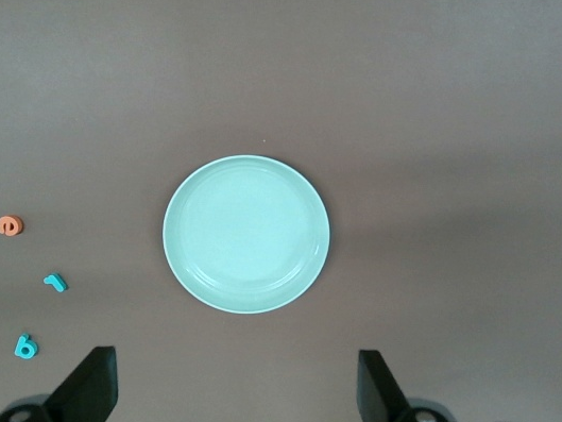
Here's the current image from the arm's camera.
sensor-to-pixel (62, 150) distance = 18.8 inches
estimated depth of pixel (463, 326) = 22.0 inches
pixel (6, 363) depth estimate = 21.7 inches
